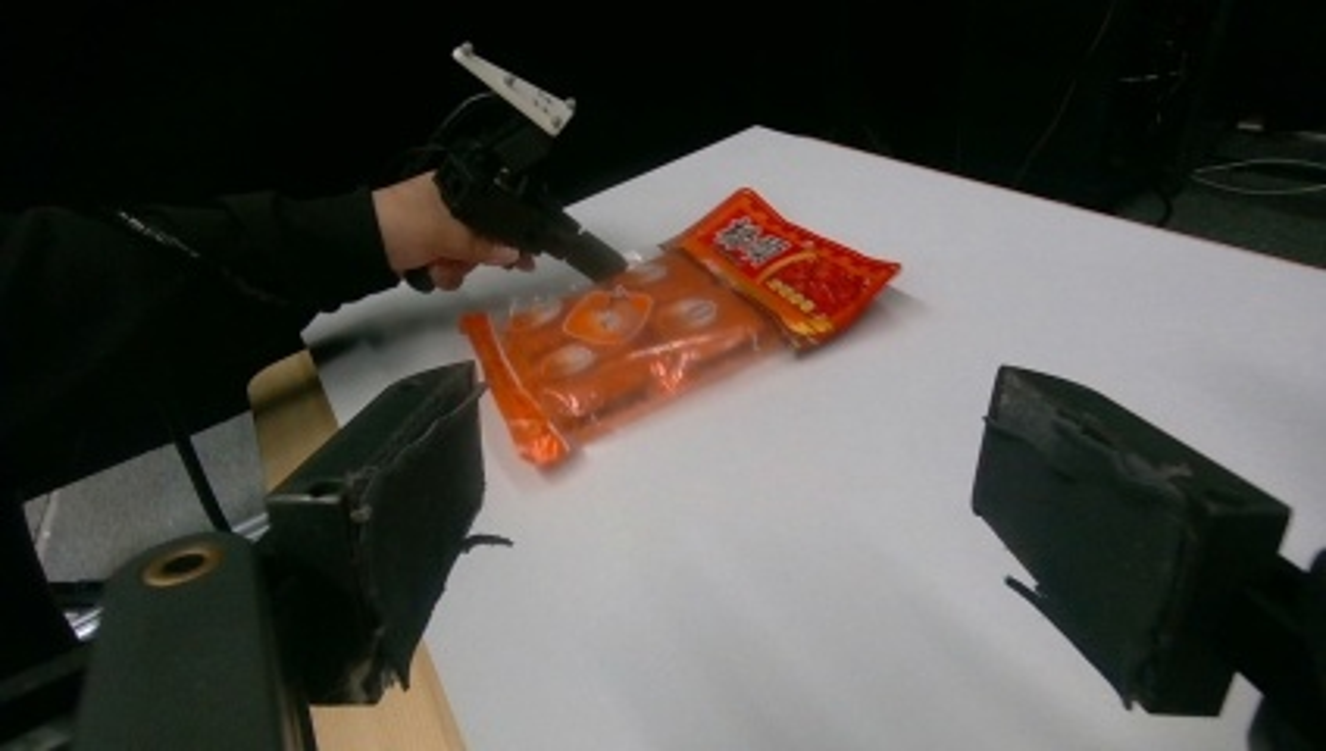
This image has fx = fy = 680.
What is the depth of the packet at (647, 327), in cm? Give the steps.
True size: about 24.3 cm
Edge pixels: (496, 397), (834, 242)
Size in the image = sqrt((834 - 496)^2 + (397 - 242)^2) = 372 px
Distance from the camera = focal length * true size / size in the image = 680 * 24.3 / 372 = 44.4 cm
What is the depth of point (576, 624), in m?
0.292
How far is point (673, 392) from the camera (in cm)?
40.4
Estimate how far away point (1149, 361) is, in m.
0.350
